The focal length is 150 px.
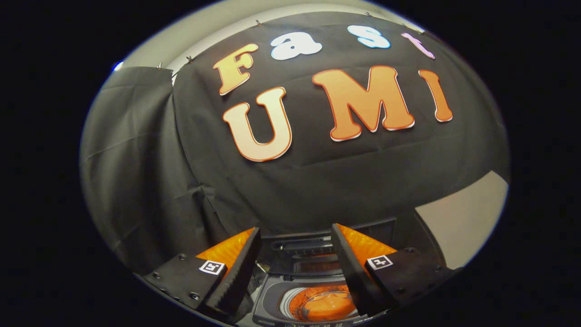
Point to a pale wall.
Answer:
(462, 227)

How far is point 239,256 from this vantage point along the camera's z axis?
88 millimetres

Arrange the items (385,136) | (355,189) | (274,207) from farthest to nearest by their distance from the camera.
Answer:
(274,207)
(355,189)
(385,136)

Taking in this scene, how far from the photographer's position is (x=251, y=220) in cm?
72.9

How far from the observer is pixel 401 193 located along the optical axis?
496 mm

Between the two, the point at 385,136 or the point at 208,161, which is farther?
the point at 208,161

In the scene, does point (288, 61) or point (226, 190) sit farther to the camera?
point (226, 190)

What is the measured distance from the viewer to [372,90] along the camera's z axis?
436mm

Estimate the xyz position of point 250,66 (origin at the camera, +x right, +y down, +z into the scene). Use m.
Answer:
(-0.210, -0.572, 0.532)

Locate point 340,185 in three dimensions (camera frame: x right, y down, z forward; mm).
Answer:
(181, 74, 562)

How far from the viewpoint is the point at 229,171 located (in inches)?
27.47

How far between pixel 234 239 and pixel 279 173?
50.7cm

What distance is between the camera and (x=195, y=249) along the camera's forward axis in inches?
21.51

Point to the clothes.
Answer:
[328, 306]

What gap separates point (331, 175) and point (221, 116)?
60.7 centimetres

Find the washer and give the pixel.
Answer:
(272,297)

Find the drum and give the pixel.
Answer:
(292, 303)

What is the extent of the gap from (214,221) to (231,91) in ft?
2.59

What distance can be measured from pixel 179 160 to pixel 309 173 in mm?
680

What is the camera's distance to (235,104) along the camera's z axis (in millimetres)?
597

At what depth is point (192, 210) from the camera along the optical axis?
61.1 cm
